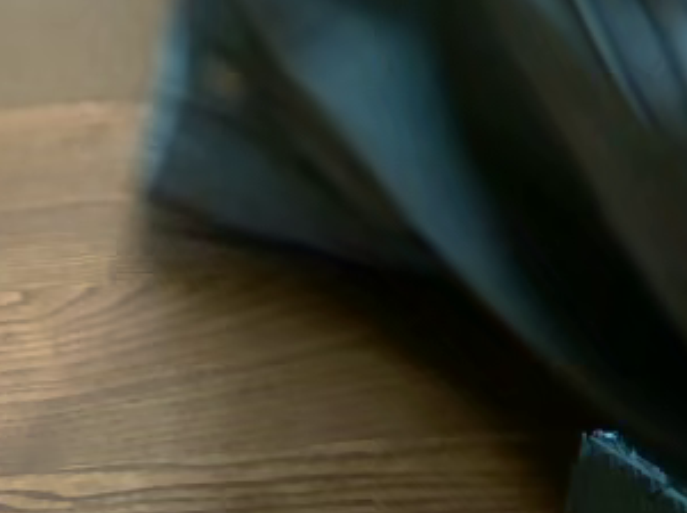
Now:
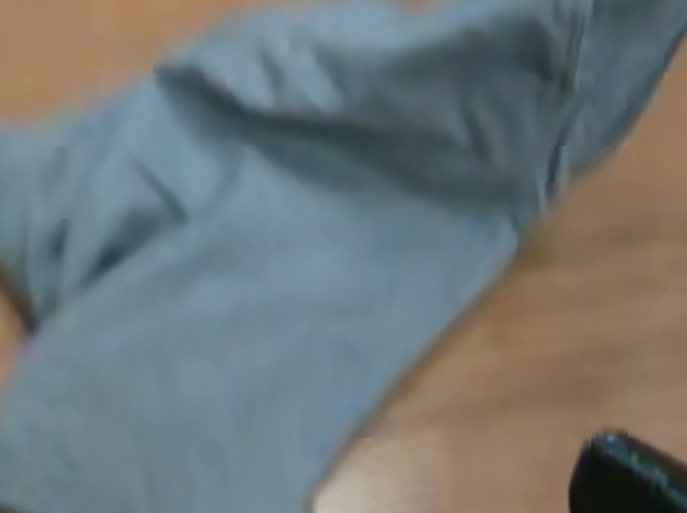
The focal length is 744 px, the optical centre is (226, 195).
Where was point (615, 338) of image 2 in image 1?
out of view
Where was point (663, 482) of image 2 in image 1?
on the gripper
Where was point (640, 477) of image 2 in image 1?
on the gripper
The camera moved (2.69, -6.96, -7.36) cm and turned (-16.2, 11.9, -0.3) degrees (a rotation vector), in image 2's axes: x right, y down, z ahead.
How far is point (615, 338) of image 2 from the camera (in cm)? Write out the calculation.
In image 1: out of view, so can't triangulate
Depth by eye ~ 43.2 cm
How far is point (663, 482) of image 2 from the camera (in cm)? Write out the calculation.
In image 1: it moves with the camera, so can't triangulate
Depth by eye ~ 7.7 cm
